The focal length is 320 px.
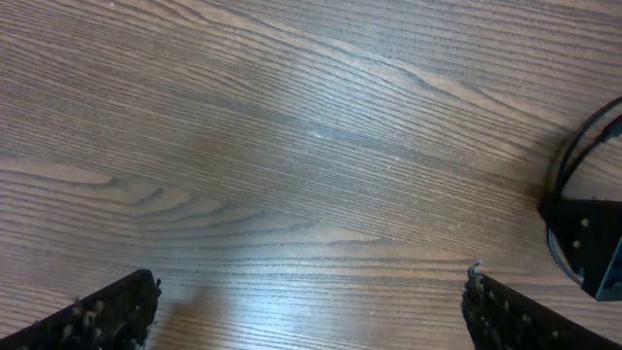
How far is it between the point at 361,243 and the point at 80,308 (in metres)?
0.27

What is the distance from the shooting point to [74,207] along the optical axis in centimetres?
27.7

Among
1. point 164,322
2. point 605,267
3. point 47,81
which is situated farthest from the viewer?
point 164,322

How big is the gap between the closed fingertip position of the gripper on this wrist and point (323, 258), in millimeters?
221

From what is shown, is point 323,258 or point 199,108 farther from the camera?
point 323,258

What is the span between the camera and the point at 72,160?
0.27 m

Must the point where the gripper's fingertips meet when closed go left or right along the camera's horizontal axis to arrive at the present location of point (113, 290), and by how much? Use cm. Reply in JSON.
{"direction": "left", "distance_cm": 4.8}

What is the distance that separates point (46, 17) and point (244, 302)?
11.67 inches

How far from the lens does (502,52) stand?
0.29m

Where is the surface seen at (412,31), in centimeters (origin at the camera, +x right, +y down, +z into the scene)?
(8.9, -12.8, 27.9)

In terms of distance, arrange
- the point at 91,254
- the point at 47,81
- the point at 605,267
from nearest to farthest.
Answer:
the point at 605,267 → the point at 47,81 → the point at 91,254

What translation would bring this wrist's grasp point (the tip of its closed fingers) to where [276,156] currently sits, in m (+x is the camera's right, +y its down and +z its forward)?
(-0.031, -0.052, 0.192)

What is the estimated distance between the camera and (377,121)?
0.955 feet

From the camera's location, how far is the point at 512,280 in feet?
1.11

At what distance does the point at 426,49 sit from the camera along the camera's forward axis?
0.28m

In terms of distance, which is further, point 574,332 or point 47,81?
point 47,81

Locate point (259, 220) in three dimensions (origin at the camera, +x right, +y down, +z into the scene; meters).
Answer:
(-0.049, 0.042, 0.297)

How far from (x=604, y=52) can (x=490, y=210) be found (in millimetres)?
184

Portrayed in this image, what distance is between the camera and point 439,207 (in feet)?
1.03

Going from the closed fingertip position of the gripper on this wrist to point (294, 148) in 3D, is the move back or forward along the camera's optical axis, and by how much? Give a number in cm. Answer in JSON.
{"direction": "forward", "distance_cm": 19.3}

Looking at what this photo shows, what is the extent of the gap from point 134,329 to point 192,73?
229mm

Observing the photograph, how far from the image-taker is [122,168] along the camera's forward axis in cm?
27.5

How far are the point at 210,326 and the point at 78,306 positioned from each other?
27.8cm

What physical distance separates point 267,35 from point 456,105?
183 mm

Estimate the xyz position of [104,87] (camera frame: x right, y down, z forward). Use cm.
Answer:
(-17.4, -7.4, 26.2)

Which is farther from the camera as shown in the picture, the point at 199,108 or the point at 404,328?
the point at 404,328

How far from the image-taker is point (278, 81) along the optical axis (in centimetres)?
27.5
